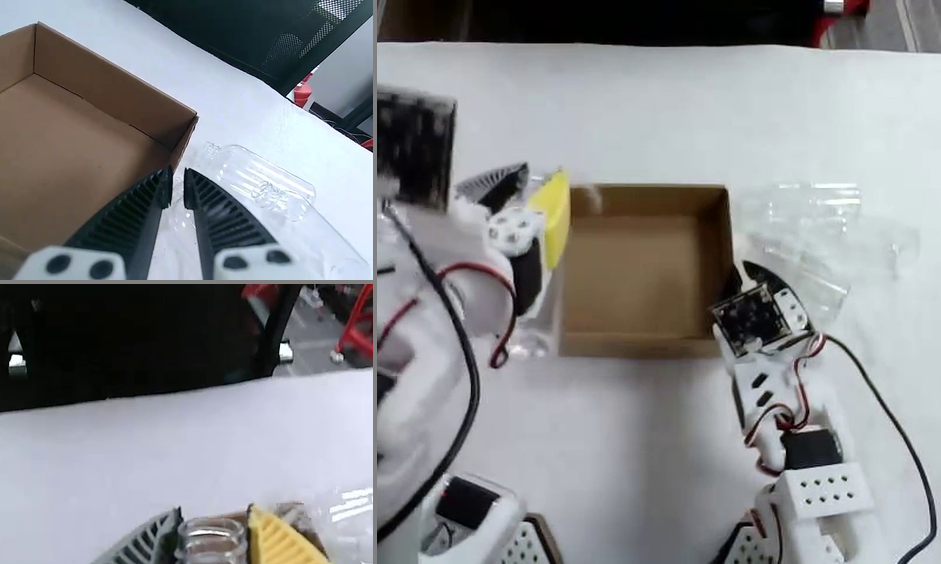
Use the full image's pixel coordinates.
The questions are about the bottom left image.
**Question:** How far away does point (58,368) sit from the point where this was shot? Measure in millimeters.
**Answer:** 684 millimeters

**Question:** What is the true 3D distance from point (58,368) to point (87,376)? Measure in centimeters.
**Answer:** 4.5 centimeters

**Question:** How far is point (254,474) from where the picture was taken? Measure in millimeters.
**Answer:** 454 millimeters

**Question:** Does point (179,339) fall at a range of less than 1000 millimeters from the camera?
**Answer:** yes

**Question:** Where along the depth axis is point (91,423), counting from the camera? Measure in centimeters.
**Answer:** 48.2 centimeters

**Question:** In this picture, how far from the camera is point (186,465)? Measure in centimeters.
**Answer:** 45.6 centimeters

